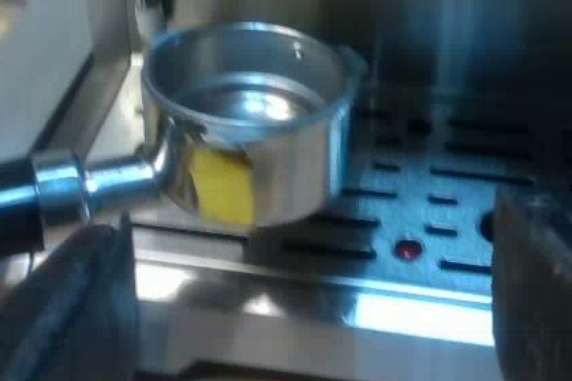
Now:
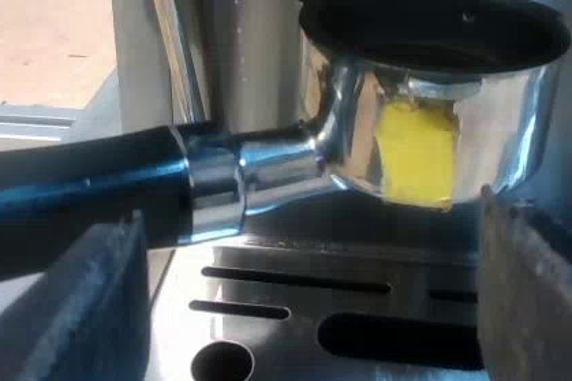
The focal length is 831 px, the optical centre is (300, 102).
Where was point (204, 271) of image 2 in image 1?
hidden
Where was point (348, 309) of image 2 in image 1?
hidden
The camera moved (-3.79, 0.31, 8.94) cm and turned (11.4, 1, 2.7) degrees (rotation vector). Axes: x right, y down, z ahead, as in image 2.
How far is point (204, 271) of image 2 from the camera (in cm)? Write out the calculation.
Match in image 1: hidden, so can't triangulate
Depth by eye ≈ 29.4 cm
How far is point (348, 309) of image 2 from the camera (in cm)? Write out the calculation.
Match in image 1: hidden, so can't triangulate
Depth by eye ≈ 27.6 cm
